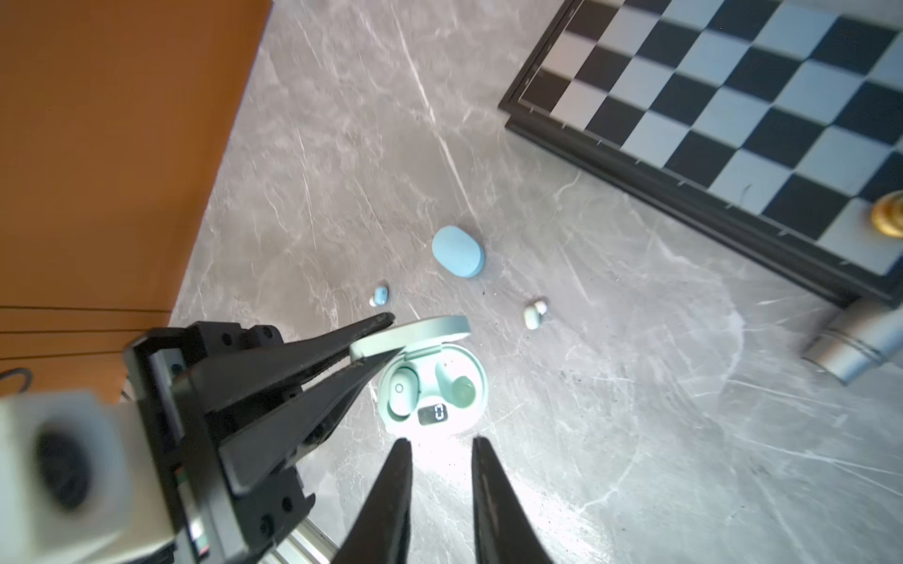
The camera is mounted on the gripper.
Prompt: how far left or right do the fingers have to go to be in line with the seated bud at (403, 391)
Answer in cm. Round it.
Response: left: 2 cm

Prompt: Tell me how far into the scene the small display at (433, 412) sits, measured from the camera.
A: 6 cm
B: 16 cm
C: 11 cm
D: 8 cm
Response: B

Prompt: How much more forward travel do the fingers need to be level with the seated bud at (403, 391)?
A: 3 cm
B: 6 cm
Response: B

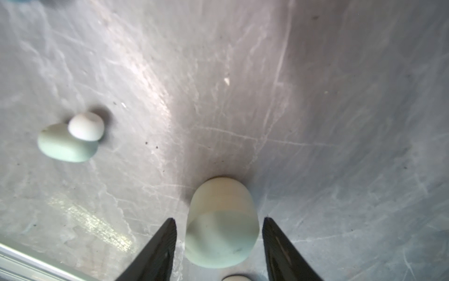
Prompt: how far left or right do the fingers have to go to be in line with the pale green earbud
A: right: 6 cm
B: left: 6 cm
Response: B

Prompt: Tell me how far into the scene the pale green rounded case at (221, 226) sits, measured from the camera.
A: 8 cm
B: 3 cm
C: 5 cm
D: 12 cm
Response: A

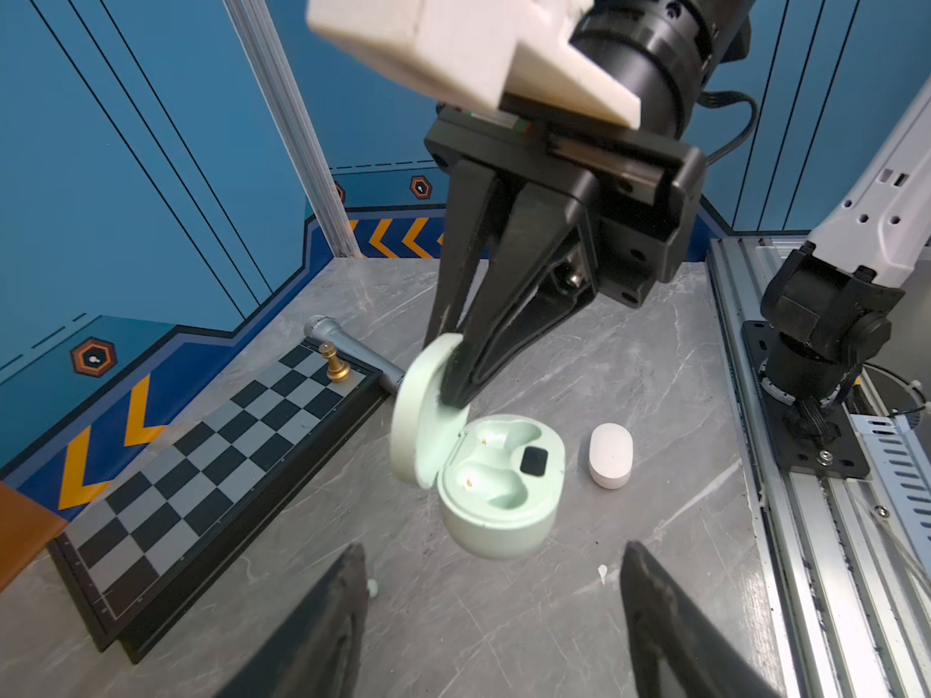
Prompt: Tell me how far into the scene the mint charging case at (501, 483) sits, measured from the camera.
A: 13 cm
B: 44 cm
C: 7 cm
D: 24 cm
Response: A

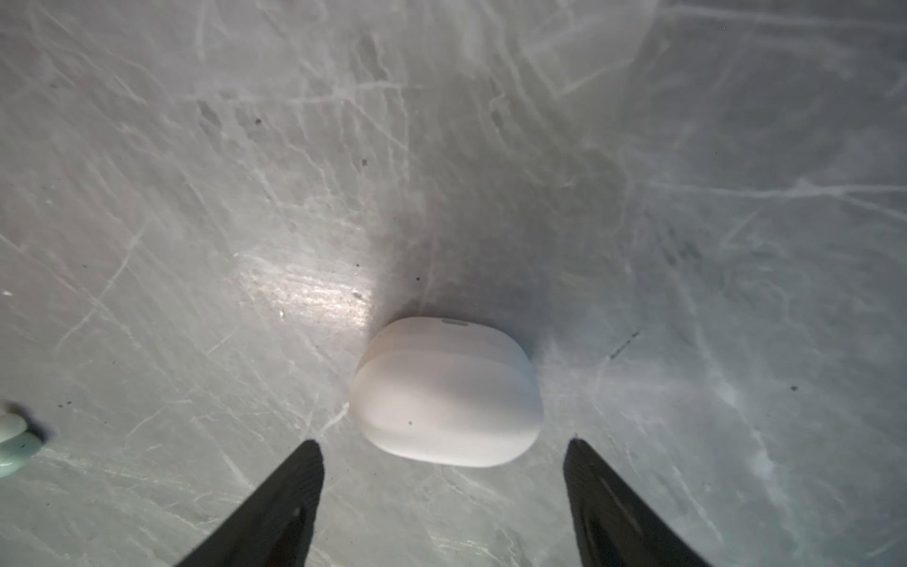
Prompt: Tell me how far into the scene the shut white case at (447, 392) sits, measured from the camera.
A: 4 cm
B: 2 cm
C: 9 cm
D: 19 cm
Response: C

